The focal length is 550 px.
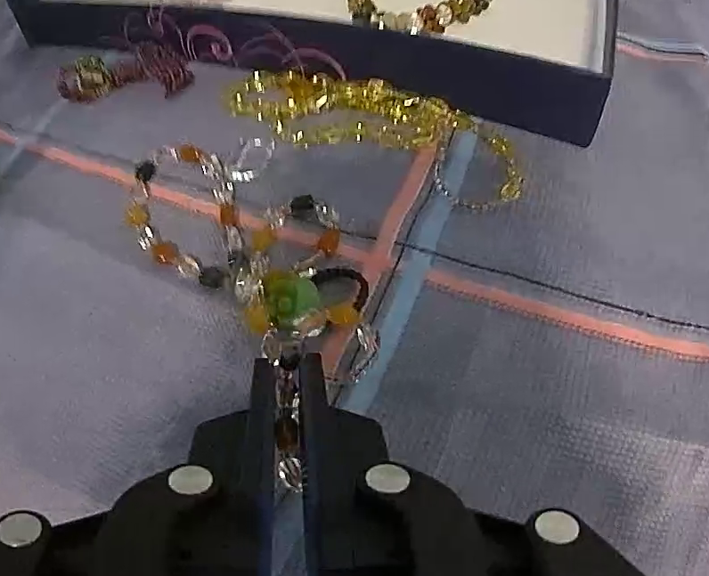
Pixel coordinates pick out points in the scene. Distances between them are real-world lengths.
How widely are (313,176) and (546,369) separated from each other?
96 mm

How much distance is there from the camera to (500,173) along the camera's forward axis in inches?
6.83

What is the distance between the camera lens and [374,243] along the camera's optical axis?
161mm

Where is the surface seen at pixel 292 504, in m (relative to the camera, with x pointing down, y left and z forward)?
(0.051, 0.013, 0.121)

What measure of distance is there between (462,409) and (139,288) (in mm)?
100

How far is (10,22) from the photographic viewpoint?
266 mm

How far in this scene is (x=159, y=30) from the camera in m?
0.208

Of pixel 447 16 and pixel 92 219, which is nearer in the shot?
pixel 92 219

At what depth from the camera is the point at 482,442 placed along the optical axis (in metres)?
0.128

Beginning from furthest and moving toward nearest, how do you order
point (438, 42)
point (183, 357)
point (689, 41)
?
point (689, 41)
point (438, 42)
point (183, 357)

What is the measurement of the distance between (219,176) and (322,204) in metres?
0.039

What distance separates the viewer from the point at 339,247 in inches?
6.33

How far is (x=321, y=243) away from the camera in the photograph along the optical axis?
162 millimetres

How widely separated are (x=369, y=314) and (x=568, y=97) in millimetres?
98

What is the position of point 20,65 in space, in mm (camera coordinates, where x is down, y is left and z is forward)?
(-118, 178, 235)

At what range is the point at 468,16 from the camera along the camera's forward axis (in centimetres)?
21.9

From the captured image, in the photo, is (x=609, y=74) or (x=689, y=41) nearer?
(x=609, y=74)

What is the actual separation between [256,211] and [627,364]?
0.395ft

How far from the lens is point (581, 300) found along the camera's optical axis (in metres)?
0.146

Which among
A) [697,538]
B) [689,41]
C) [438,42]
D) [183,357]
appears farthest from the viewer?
[689,41]

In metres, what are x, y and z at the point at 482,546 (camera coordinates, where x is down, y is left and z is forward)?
(0.034, -0.017, 0.065)

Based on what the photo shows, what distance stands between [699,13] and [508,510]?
0.872ft

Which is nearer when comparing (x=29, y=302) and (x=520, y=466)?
(x=520, y=466)
